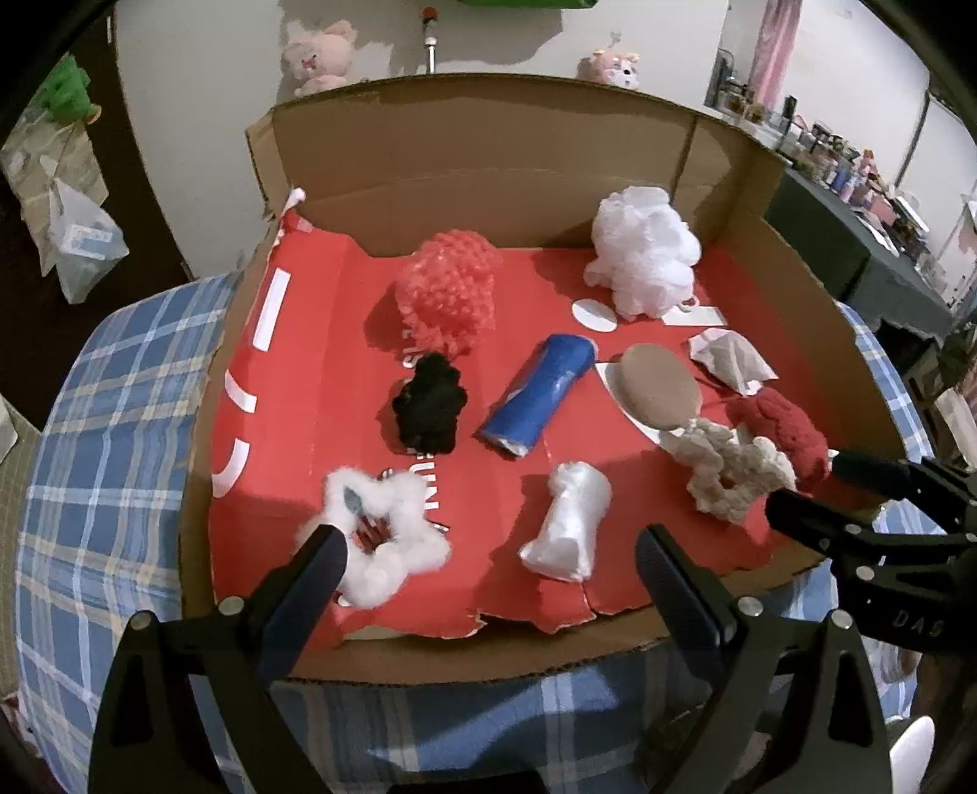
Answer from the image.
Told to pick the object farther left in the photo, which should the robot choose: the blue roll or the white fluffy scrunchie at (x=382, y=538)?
The white fluffy scrunchie
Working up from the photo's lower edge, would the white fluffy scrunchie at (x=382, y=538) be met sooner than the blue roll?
Yes
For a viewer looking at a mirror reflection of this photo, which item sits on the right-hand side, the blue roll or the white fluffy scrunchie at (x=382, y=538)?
The white fluffy scrunchie
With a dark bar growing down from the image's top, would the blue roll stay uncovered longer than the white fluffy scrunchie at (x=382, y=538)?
No
